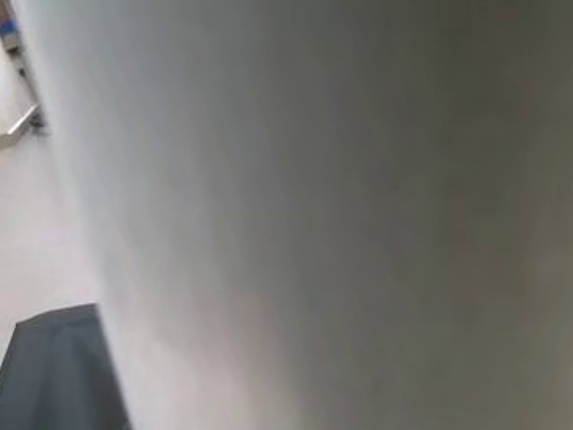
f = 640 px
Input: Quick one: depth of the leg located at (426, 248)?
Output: Close to 45 mm.
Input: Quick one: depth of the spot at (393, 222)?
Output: Close to 45 mm.
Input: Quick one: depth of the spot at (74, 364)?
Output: Close to 357 mm.
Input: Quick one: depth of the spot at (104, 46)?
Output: Close to 48 mm.
